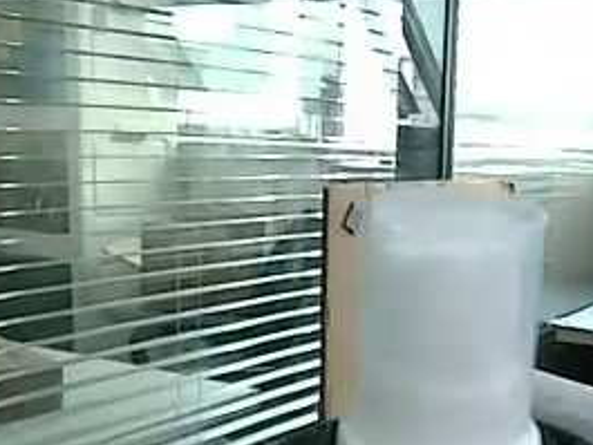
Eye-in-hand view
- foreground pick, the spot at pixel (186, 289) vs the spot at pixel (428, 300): The spot at pixel (428, 300)
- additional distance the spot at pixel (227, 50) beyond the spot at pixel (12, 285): 0.20 meters
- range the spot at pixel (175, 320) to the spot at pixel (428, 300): 1.03 meters
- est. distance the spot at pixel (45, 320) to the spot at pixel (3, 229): 0.10 meters
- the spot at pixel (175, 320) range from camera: 1.12 meters
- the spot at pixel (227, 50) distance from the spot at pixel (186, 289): 0.27 meters
